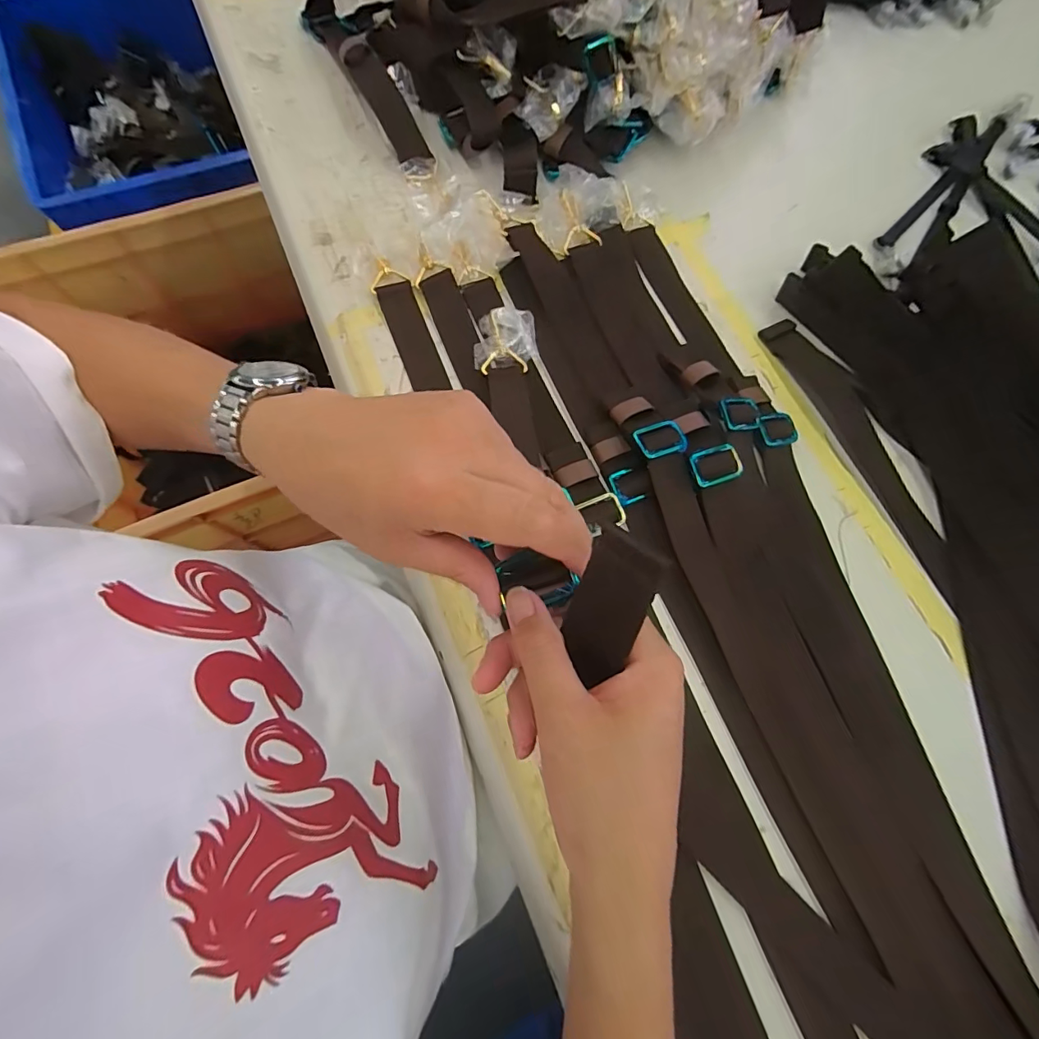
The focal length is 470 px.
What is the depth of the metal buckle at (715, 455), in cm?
40.7
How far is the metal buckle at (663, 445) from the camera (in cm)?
40.7
